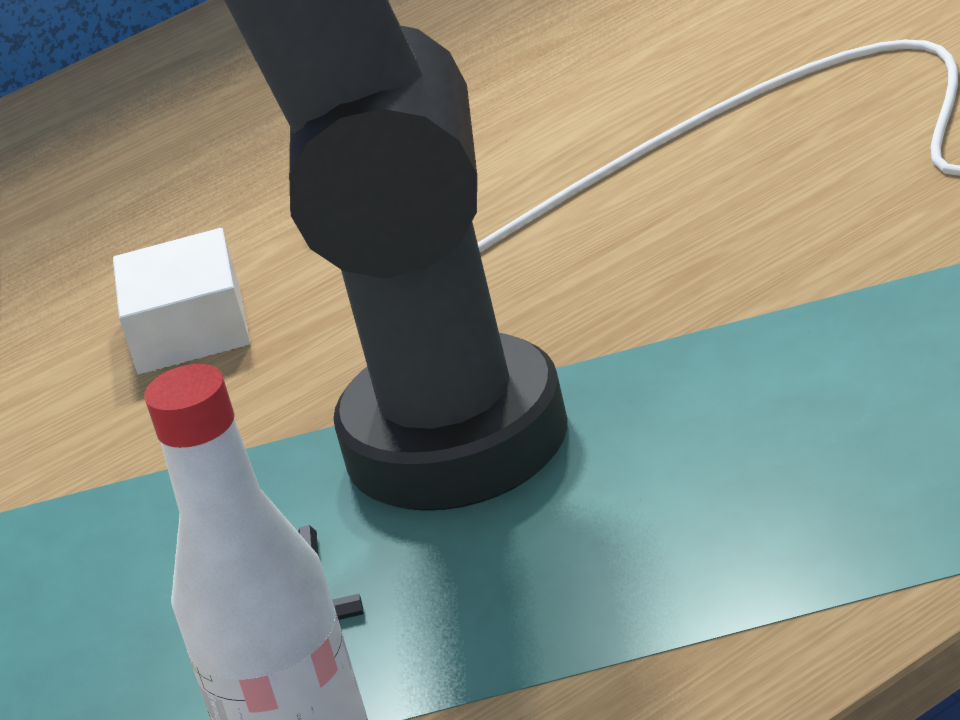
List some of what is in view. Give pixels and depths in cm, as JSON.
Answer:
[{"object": "bottle", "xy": [244, 571], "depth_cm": 98.7}]

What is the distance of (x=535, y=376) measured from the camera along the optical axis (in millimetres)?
1290

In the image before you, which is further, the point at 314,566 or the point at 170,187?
the point at 170,187

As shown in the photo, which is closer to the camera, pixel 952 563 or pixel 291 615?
pixel 291 615

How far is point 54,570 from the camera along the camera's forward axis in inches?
51.08

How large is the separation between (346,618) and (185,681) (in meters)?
0.08

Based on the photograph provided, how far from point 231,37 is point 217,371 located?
85.9cm

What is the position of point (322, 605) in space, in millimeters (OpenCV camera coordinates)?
(-61, 95, 1011)

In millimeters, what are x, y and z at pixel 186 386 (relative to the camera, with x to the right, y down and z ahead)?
(-109, 10, 967)

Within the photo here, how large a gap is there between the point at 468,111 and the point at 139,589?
281 millimetres

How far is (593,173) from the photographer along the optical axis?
59.68 inches

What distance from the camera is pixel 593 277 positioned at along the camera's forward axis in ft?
4.69

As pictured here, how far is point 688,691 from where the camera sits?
1.12 meters

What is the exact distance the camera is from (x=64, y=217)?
1.62 metres

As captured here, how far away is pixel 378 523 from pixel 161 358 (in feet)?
0.73

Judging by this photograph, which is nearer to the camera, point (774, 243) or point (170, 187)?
point (774, 243)

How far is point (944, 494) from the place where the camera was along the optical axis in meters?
1.20

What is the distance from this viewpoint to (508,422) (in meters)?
1.26
